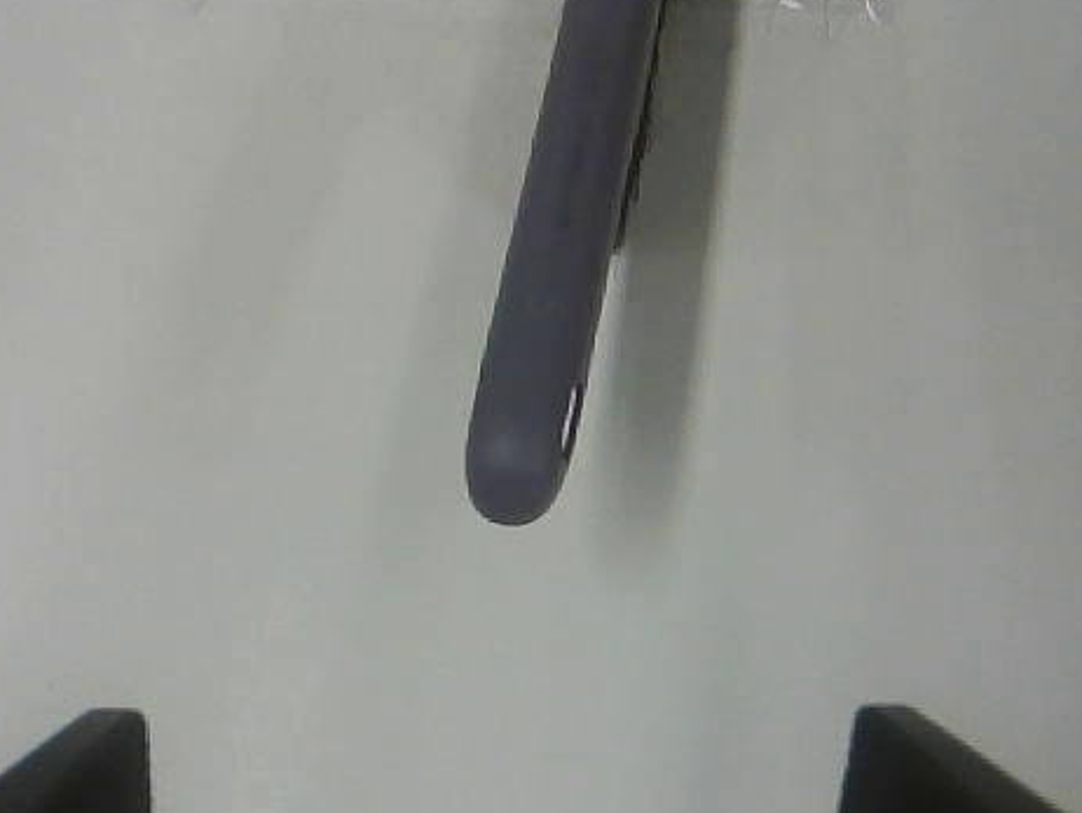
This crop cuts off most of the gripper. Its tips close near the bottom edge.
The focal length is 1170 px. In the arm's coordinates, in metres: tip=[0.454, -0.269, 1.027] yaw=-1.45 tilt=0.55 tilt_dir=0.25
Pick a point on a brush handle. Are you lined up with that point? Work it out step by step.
Brush handle: at (528, 404)
Going straight down, the gripper lands at: (536, 730)
Error right in the picture ≈ 0.000 m
Error up in the picture ≈ 0.084 m
Picture right, in the arm's axes = (cos(yaw), sin(yaw)) = (cos(-1.45), sin(-1.45)) = (0.121, -0.993)
Picture up, in the arm's axes = (-sin(yaw), cos(yaw)) = (0.993, 0.121)
Move = error right · picture right + error up · picture up = 0.000 · (0.121, -0.993) + 0.084 · (0.993, 0.121) = (0.083, 0.010) m
New position = tip + move = (0.454, -0.269) + (0.083, 0.010) = (0.537, -0.259) m
Length of the move = √(0.083² + 0.010²) = 0.084 m
Lined up (within 0.02 m)? 0.084 ≥ 0.02, so no
